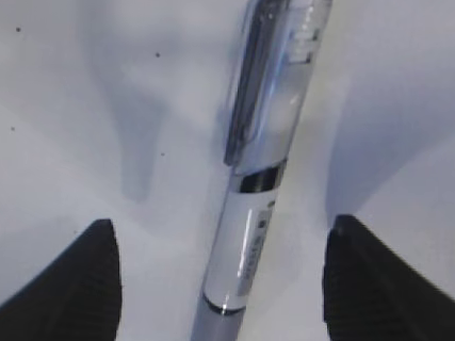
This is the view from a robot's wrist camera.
**Question:** Horizontal alignment with the pen requires moving which way, left or right?
**Answer:** Right, that's it.

**Question:** How much more must the gripper move forward for its fingers to be level with the pen? (in cm) No need to be exact.
**Answer:** I'd say 1 cm.

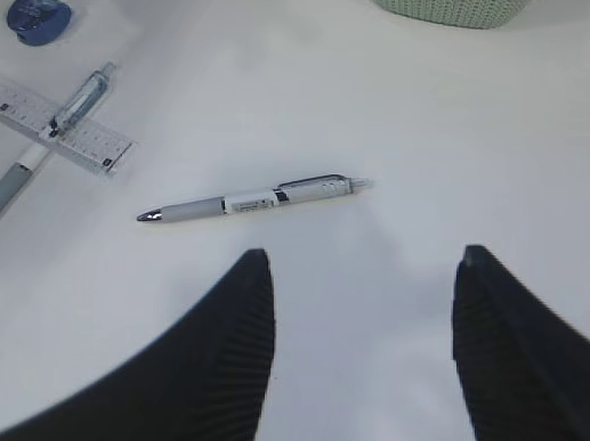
**Question:** Horizontal alignment with the grey pen near (x=301, y=190) requires moving which way, left or right?
**Answer:** Left, that's it.

**Question:** How much more must the gripper move forward for its fingers to be level with the grey pen near (x=301, y=190)? (in cm) No need to be exact.
**Answer:** I'd say 22 cm.

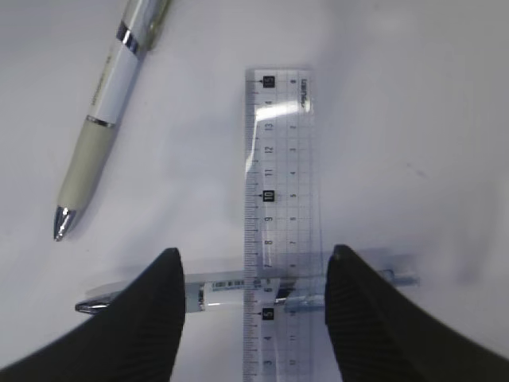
**Question:** Horizontal alignment with the grey pen near (x=138, y=31) requires moving which way, left or right?
**Answer:** Left, that's it.

**Question:** How much more must the gripper move forward for its fingers to be level with the grey pen near (x=138, y=31)? (in cm) No need to be exact.
**Answer:** I'd say 7 cm.

